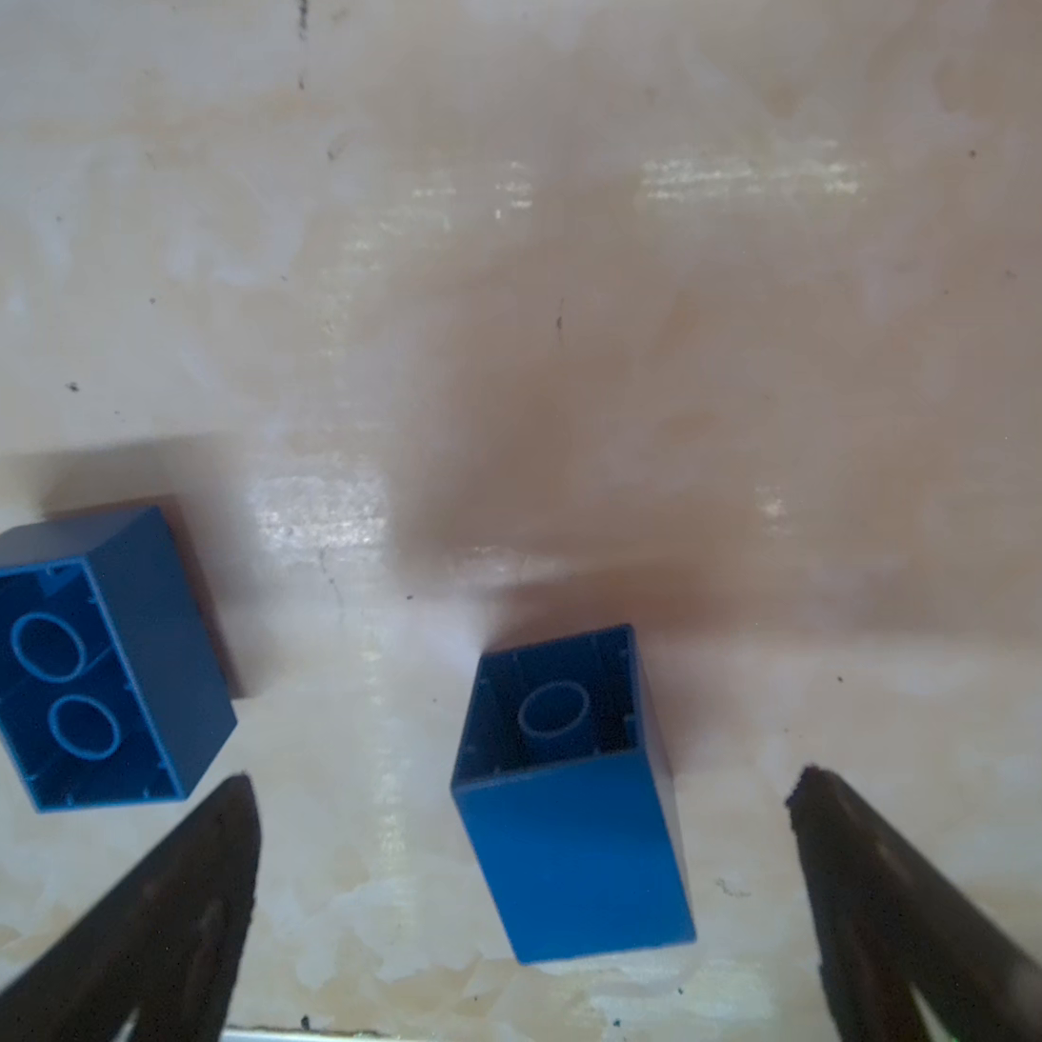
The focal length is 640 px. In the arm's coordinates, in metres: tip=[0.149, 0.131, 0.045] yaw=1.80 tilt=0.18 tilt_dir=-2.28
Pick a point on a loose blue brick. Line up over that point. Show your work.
Loose blue brick: pixel (577, 829)
Spot straight below the gripper: (521, 786)
Offset right in the image ≈ 0.009 m
Offset up in the image ≈ -0.007 m
Image right, in the arm's axes = (cos(yaw), sin(yaw)) = (cos(1.80), sin(1.80)) = (-0.227, 0.974)
Image up, in the arm's axes = (-sin(yaw), cos(yaw)) = (-0.974, -0.227)
Move = offset right × image right + offset up × image up = 0.009 × (-0.227, 0.974) + (-0.007) × (-0.974, -0.227) = (0.005, 0.010) m
New position = tip + move = (0.149, 0.131) + (0.005, 0.010) = (0.154, 0.141) m
Distance to move = √(0.005² + 0.010²) = 0.011 m
Lined up to begin with (within 0.02 m)? 0.011 < 0.02, so yes
